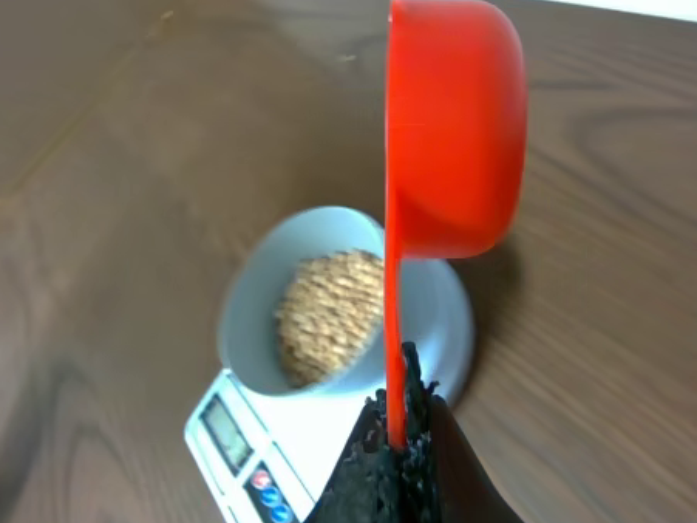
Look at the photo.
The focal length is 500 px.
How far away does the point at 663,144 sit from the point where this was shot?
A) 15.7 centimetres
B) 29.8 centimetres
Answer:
B
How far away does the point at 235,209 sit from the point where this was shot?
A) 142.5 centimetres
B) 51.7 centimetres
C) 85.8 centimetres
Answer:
B
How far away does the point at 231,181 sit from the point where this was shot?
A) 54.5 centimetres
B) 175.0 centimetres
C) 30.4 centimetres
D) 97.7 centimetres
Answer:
A
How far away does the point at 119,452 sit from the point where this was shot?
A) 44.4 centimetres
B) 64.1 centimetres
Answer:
A
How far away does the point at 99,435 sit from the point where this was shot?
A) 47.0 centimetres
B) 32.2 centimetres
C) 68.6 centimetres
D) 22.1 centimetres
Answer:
A
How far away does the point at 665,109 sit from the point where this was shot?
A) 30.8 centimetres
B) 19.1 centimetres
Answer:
A
